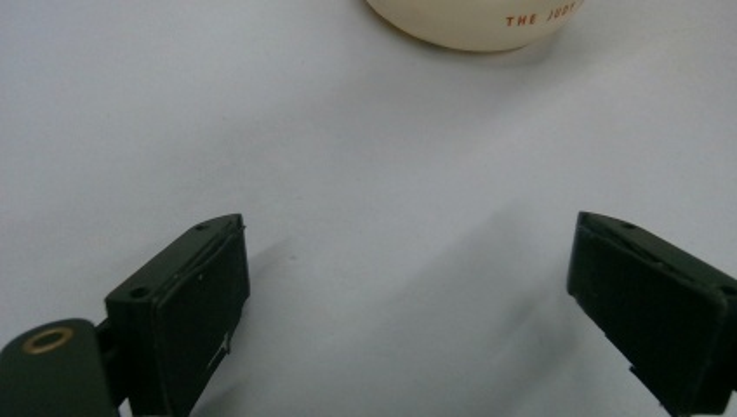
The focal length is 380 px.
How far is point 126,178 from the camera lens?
120mm

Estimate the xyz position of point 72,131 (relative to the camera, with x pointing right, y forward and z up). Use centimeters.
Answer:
(-10.1, 12.7, 2.6)

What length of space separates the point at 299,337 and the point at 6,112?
0.129 m

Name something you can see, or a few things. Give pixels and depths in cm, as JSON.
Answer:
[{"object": "cream cup", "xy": [478, 21], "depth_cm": 13.4}]

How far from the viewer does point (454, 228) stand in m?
0.119

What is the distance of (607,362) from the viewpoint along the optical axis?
103 millimetres

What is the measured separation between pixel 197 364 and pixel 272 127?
8.5 cm

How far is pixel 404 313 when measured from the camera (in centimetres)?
10.5

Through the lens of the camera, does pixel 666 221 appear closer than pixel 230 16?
Yes

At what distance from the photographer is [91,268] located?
0.346 ft

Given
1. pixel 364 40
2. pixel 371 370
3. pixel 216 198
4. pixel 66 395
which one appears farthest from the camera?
pixel 364 40

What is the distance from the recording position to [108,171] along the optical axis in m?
0.120

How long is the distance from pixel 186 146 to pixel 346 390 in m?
0.093

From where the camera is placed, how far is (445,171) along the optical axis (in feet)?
0.423

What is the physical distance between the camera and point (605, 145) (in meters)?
0.139

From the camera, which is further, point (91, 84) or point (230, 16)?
point (230, 16)

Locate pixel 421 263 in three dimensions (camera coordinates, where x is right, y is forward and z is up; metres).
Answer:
(0.016, 0.113, -0.016)
